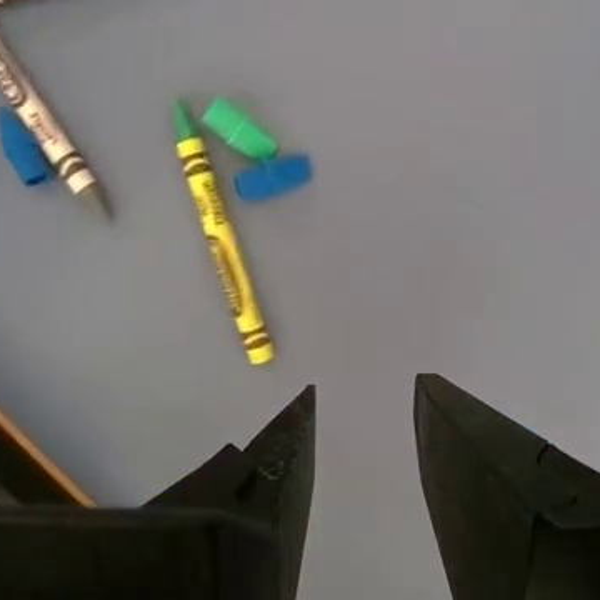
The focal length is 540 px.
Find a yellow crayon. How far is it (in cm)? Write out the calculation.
Location: (217, 225)
Edges: (176, 106), (263, 362)
Span in pixels = √((263 − 176)² + (362 − 106)²) = 270 px
True span ≈ 8.9 cm
Distance from the camera = focal length × true span / span in pixels = 540 × 8.9 / 270 = 17.8 cm
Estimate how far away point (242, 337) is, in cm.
18.8
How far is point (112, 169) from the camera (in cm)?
18.1
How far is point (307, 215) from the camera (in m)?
0.18
